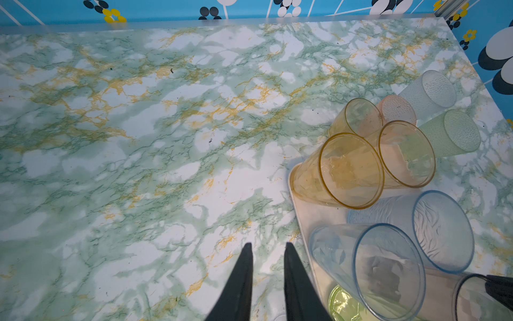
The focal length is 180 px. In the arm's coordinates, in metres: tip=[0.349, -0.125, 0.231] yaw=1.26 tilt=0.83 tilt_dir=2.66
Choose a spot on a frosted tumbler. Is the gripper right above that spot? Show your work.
Frosted tumbler: pixel (430, 216)
Spot straight below the gripper: (241, 229)
Error right in the image ≈ 0.258 m
Error up in the image ≈ 0.016 m
Image right, in the arm's axes = (cos(yaw), sin(yaw)) = (cos(1.26), sin(1.26)) = (0.306, 0.952)
Image up, in the arm's axes = (-sin(yaw), cos(yaw)) = (-0.952, 0.306)
Move = error right × image right + error up × image up = 0.258 × (0.306, 0.952) + 0.016 × (-0.952, 0.306) = (0.064, 0.251) m
New position = tip + move = (0.349, -0.125) + (0.064, 0.251) = (0.413, 0.126) m
Distance to move = √(0.064² + 0.251²) = 0.259 m
Lined up (within 0.02 m)? 0.259 ≥ 0.02, so no
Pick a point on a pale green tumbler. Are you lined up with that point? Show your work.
Pale green tumbler: pixel (451, 132)
Spot straight below the gripper: (241, 229)
Error right in the image ≈ 0.350 m
Error up in the image ≈ 0.145 m
Image right, in the arm's axes = (cos(yaw), sin(yaw)) = (cos(1.26), sin(1.26)) = (0.306, 0.952)
Image up, in the arm's axes = (-sin(yaw), cos(yaw)) = (-0.952, 0.306)
Move = error right × image right + error up × image up = 0.350 × (0.306, 0.952) + 0.145 × (-0.952, 0.306) = (-0.031, 0.378) m
New position = tip + move = (0.349, -0.125) + (-0.031, 0.378) = (0.318, 0.253) m
Distance to move = √((-0.031)² + 0.378²) = 0.379 m
Lined up (within 0.02 m)? 0.379 ≥ 0.02, so no
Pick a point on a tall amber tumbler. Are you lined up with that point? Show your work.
Tall amber tumbler: pixel (403, 147)
Spot straight below the gripper: (241, 229)
Error right in the image ≈ 0.223 m
Error up in the image ≈ 0.105 m
Image right, in the arm's axes = (cos(yaw), sin(yaw)) = (cos(1.26), sin(1.26)) = (0.306, 0.952)
Image up, in the arm's axes = (-sin(yaw), cos(yaw)) = (-0.952, 0.306)
Move = error right × image right + error up × image up = 0.223 × (0.306, 0.952) + 0.105 × (-0.952, 0.306) = (-0.032, 0.244) m
New position = tip + move = (0.349, -0.125) + (-0.032, 0.244) = (0.317, 0.119) m
Distance to move = √((-0.032)² + 0.244²) = 0.246 m
Lined up (within 0.02 m)? 0.246 ≥ 0.02, so no
